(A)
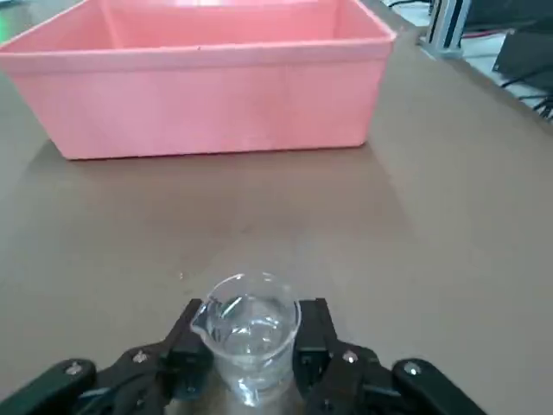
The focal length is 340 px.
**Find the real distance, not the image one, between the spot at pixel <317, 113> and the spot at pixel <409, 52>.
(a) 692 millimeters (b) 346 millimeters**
(b) 346 millimeters

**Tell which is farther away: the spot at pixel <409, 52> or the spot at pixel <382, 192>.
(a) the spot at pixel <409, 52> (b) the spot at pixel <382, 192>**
(a) the spot at pixel <409, 52>

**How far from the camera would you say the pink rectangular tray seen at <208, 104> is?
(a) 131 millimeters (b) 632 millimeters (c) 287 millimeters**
(c) 287 millimeters

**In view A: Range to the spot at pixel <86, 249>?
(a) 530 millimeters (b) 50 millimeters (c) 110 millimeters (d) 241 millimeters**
(d) 241 millimeters

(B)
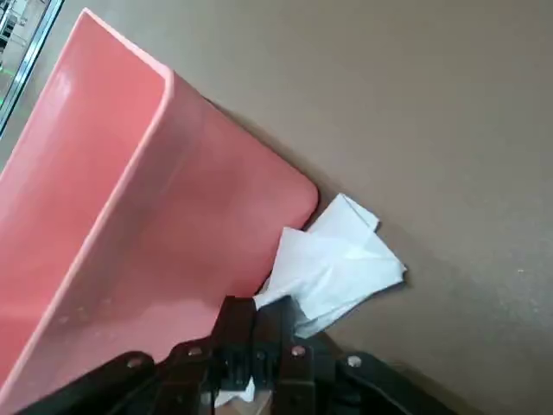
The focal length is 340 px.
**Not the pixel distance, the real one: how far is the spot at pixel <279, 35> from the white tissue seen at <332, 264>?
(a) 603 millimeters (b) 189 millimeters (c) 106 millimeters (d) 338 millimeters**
(b) 189 millimeters

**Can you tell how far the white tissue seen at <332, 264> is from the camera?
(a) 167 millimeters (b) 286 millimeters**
(a) 167 millimeters

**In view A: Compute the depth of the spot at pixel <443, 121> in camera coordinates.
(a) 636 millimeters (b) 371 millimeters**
(b) 371 millimeters

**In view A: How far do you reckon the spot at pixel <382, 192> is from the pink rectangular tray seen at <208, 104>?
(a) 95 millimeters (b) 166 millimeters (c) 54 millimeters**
(b) 166 millimeters

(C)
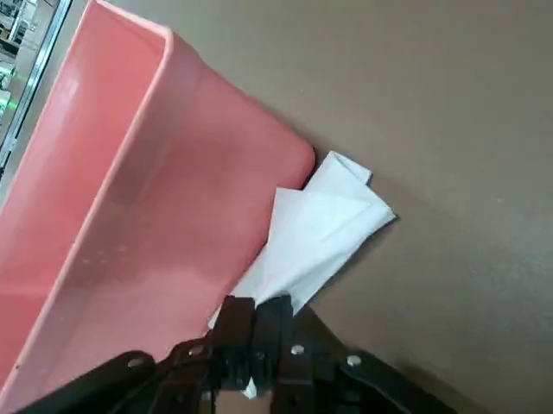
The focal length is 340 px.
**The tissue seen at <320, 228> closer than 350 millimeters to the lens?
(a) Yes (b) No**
(a) Yes

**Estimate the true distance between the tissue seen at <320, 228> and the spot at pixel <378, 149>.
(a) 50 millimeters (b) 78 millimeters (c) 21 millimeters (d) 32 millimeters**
(a) 50 millimeters

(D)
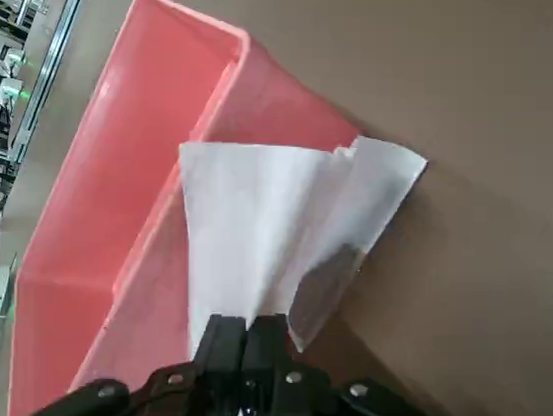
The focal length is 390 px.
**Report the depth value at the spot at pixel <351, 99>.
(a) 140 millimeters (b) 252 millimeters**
(b) 252 millimeters

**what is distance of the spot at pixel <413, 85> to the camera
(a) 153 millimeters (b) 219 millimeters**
(b) 219 millimeters

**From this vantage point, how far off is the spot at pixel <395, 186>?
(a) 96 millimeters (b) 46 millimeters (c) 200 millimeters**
(c) 200 millimeters

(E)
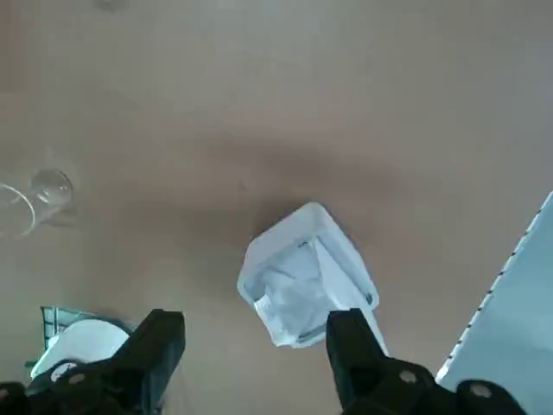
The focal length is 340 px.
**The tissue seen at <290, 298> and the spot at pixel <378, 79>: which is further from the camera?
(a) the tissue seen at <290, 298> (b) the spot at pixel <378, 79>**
(a) the tissue seen at <290, 298>

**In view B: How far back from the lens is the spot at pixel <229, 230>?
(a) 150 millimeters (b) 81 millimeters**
(a) 150 millimeters

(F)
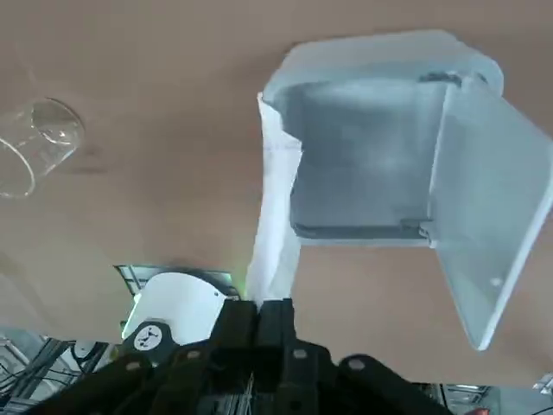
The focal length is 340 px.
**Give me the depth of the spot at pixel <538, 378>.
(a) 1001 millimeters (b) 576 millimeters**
(b) 576 millimeters

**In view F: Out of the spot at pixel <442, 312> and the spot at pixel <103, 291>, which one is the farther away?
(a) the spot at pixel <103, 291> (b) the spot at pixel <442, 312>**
(a) the spot at pixel <103, 291>

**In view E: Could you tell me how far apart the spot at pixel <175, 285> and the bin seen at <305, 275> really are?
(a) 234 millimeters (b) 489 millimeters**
(a) 234 millimeters

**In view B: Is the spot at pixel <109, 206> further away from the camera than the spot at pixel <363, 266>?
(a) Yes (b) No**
(b) No

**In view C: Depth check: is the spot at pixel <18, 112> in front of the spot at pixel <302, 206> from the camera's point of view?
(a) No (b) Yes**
(a) No

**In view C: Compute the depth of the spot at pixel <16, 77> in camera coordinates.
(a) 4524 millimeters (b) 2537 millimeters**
(b) 2537 millimeters

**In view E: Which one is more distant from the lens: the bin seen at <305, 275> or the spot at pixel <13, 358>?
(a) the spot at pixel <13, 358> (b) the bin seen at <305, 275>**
(a) the spot at pixel <13, 358>

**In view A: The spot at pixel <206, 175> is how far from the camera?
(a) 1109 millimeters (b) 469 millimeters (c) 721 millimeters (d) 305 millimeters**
(d) 305 millimeters

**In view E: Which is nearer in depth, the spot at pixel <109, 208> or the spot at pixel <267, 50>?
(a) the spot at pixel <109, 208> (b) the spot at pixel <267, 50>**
(b) the spot at pixel <267, 50>

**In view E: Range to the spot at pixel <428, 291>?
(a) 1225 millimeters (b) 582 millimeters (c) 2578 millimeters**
(b) 582 millimeters

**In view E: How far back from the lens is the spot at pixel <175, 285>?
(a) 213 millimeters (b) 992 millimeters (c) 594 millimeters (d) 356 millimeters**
(c) 594 millimeters

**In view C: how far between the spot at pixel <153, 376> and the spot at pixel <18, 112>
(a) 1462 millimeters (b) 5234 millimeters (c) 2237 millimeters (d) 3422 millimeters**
(c) 2237 millimeters

